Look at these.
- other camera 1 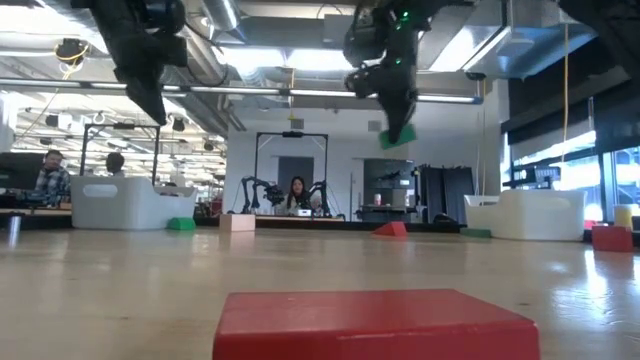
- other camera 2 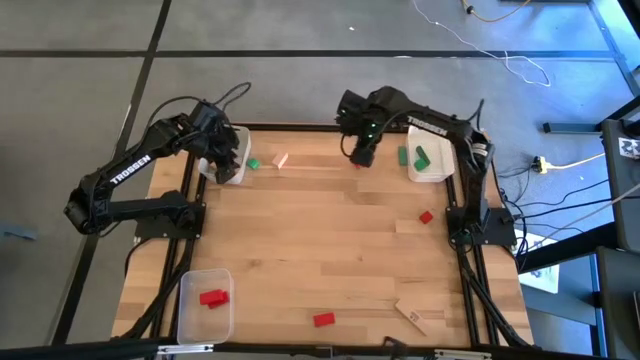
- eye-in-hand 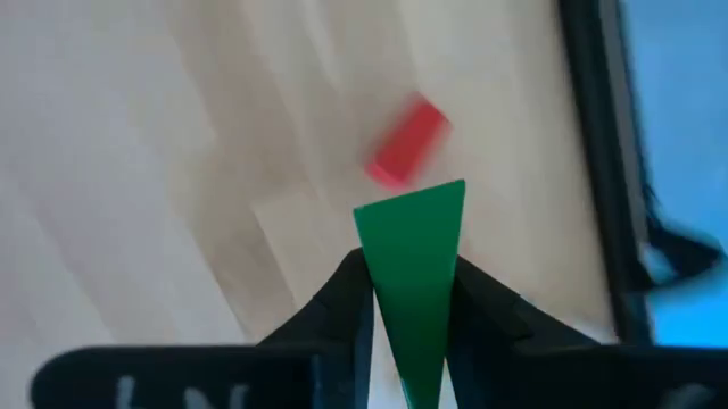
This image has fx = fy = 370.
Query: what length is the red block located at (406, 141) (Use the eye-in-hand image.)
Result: 6.6 cm
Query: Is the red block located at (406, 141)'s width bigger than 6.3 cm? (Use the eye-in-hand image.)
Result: no
